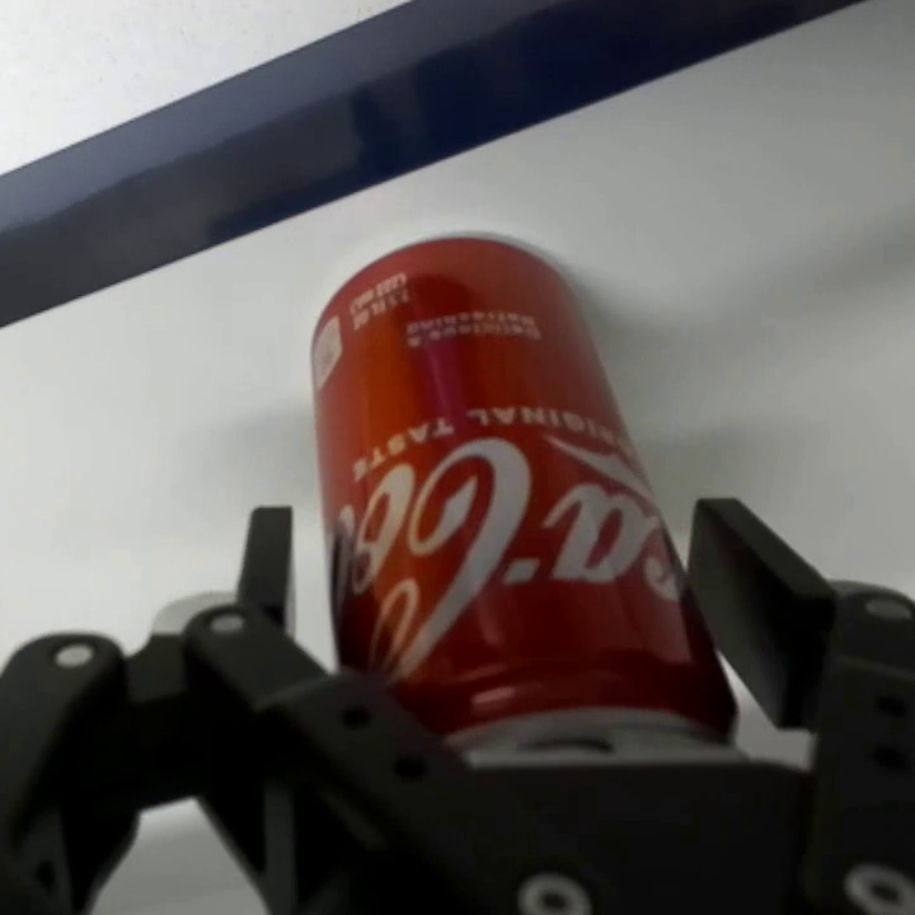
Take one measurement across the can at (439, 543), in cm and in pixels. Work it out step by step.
Physical size ≈ 5.4 cm
Edges: (330, 586), (640, 465)
Size in pixels = √((640 - 330)² + (586 - 465)²) = 333 px
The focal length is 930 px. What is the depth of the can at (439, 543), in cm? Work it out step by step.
Depth = focal length · physical size / size in pixels = 930 · 5.4 / 333 = 15.1 cm
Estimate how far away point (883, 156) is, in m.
0.172
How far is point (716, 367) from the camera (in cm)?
20.5
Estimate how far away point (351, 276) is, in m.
0.185
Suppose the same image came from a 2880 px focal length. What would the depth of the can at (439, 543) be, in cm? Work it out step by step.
Depth = focal length · physical size / size in pixels = 2880 · 5.4 / 333 = 46.7 cm
